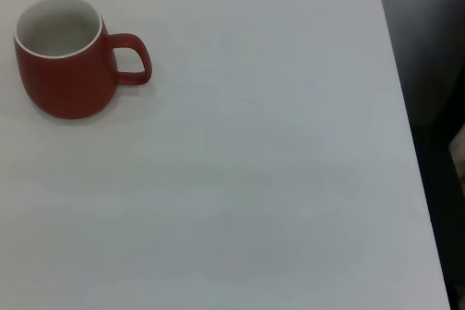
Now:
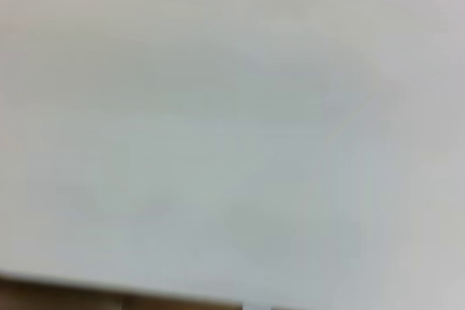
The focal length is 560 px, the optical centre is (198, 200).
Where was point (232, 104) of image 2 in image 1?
[175, 246]
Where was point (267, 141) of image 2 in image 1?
[210, 275]
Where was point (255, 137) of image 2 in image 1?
[198, 272]
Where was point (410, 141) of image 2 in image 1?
[336, 263]
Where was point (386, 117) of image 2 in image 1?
[312, 244]
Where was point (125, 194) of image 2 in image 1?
out of view
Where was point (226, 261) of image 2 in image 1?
out of view
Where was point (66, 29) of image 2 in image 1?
[22, 198]
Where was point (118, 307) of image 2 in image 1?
out of view
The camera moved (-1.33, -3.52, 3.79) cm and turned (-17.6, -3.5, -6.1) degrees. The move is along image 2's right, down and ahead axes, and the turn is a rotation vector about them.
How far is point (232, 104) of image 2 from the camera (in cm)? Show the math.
Same point in image 1: (175, 246)
Lens distortion: small
With the camera's turn undone = (175, 246) rotated by (17.6, 3.5, 6.1) degrees = (214, 71)
Parallax in y = 71 - 104 = -33 px
Pixels from centre = 71 - 200 = -129 px
Depth = (focal length * move down - pixels from centre * move ahead) / parallax = (560 * (-3.52) - (-129) * 3.79) / (-33) = (-1971.2 - (-488.91)) / (-33) = -1482.29 / (-33) = 44.9 cm
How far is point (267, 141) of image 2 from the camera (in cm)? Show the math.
Same point in image 1: (210, 275)
Lens distortion: small
With the camera's turn undone = (210, 275) rotated by (17.6, 3.5, 6.1) degrees = (246, 105)
Parallax in y = 105 - 141 = -36 px
Pixels from centre = 105 - 200 = -95 px
Depth = (focal length * move down - pixels from centre * move ahead) / parallax = (560 * (-3.52) - (-95) * 3.79) / (-36) = (-1971.2 - (-360.05)) / (-36) = -1611.15 / (-36) = 44.8 cm
